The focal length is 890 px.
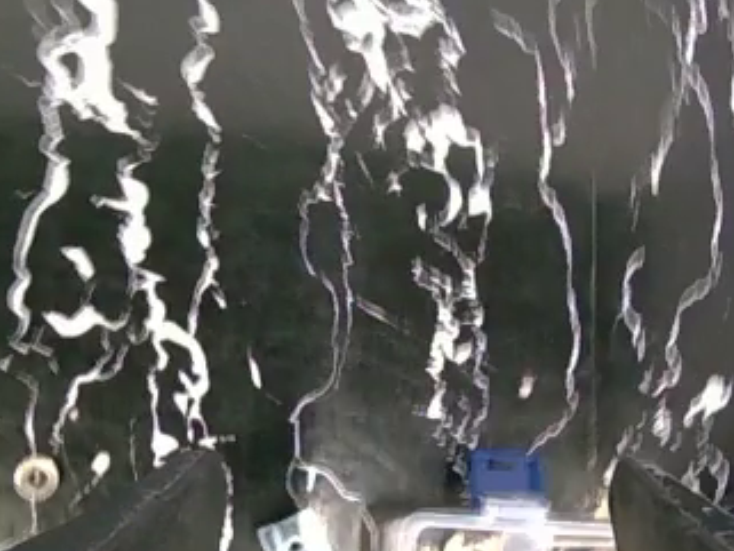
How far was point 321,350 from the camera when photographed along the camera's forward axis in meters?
0.322

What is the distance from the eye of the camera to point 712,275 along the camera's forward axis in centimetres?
36.5

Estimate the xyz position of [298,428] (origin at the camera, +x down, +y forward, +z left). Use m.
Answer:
(0.054, 0.314, 0.024)

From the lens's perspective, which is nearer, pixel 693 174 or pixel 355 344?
pixel 355 344

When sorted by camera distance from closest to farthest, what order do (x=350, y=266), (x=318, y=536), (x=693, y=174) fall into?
1. (x=318, y=536)
2. (x=350, y=266)
3. (x=693, y=174)

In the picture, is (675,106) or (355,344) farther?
(675,106)

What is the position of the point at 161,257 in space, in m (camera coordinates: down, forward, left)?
(-0.006, 0.316, 0.071)

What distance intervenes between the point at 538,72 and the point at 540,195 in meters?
0.051

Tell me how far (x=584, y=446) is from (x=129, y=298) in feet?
0.580

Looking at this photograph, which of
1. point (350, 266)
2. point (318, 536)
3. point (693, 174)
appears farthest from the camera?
point (693, 174)

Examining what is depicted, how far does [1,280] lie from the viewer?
303 millimetres

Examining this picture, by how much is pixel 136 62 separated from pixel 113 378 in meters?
0.112

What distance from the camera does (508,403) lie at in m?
0.334

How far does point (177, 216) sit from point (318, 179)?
5.3 cm

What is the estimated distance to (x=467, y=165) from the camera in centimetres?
34.9

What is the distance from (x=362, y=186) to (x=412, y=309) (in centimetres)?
5.0

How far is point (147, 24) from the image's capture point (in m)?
0.332

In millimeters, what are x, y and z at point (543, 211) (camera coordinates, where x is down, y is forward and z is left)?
(-25, 353, -70)

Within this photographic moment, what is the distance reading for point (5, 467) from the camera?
291 millimetres

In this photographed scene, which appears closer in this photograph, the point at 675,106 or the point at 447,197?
the point at 447,197

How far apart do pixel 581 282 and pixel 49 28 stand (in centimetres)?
21.4

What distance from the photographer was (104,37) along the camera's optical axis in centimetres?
32.7

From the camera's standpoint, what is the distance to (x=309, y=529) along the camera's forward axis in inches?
11.95
